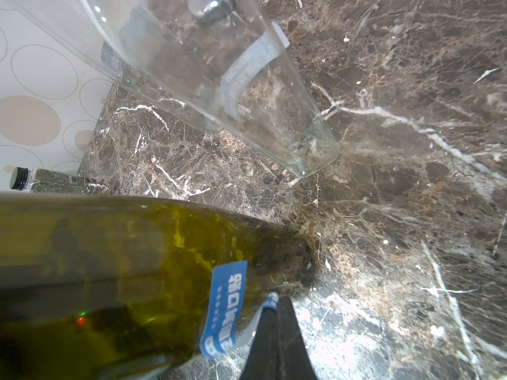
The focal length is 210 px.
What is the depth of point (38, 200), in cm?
7.1
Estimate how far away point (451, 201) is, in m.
0.172
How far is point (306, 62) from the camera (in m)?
0.265
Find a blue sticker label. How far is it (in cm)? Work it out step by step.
Pixel: (226, 306)
Edges: (215, 358), (232, 262)
Apparent size = sqrt((232 - 215)^2 + (358 - 262)^2) = 97 px
Actual size ≈ 4.5 cm
Distance = focal length * actual size / apparent size = 210 * 4.5 / 97 = 9.7 cm
